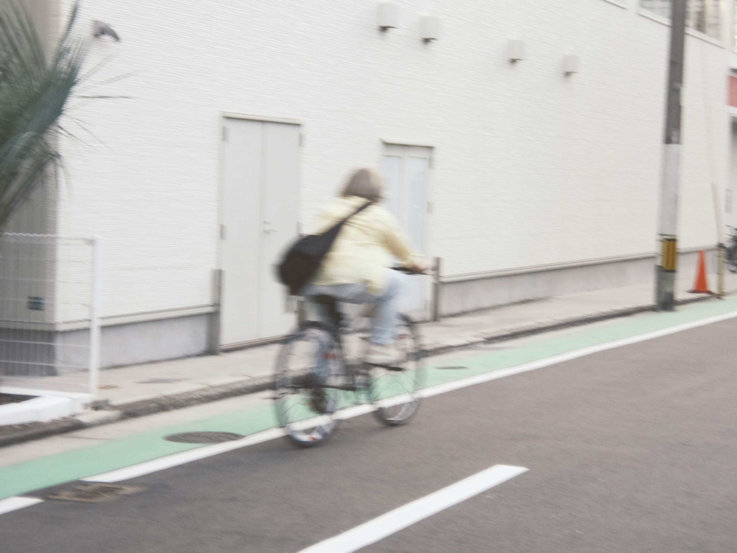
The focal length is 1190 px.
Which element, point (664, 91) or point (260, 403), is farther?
point (664, 91)

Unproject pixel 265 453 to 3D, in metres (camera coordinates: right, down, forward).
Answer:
(-0.66, 1.13, 7.63)

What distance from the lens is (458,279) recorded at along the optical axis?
56.0ft

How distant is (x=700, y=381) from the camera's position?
10.9 m

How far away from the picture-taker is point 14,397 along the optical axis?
8524 mm

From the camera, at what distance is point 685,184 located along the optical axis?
88.3 feet

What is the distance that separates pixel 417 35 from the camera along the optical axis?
1594cm

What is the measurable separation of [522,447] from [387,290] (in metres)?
1.36

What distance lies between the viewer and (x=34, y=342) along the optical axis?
33.0 feet

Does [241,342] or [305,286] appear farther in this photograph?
[241,342]

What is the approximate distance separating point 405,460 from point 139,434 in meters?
1.95

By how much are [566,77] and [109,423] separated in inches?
551

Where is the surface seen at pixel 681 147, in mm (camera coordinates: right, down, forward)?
(5230, -2152, 20017)

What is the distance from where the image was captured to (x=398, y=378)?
8.51 meters

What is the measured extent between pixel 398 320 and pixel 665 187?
37.3 feet

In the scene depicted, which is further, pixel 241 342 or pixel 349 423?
pixel 241 342

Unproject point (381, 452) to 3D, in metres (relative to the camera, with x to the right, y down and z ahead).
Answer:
(0.08, 1.13, 7.65)

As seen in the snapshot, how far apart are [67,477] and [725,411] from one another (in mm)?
5109

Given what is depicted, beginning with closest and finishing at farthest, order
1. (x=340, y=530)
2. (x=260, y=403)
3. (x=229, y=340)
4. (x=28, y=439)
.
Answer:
(x=340, y=530) < (x=28, y=439) < (x=260, y=403) < (x=229, y=340)

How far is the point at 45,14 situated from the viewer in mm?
10088

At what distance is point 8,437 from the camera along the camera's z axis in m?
7.65

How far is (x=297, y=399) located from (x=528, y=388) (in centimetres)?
311

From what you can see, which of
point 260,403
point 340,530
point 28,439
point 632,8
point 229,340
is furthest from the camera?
point 632,8
